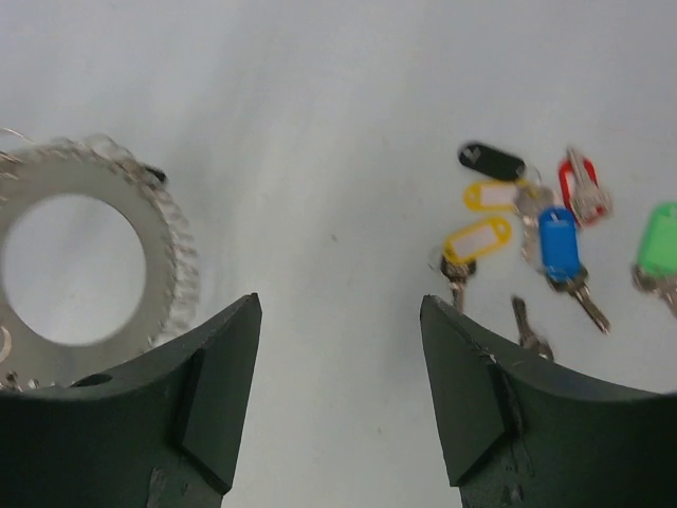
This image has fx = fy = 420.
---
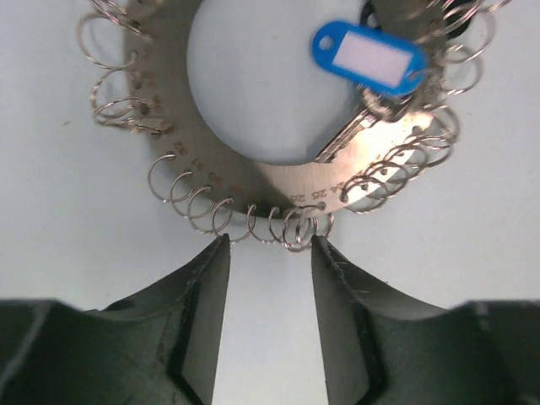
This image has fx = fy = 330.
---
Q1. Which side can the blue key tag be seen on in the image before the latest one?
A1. Right.

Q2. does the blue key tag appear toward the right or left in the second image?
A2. Right.

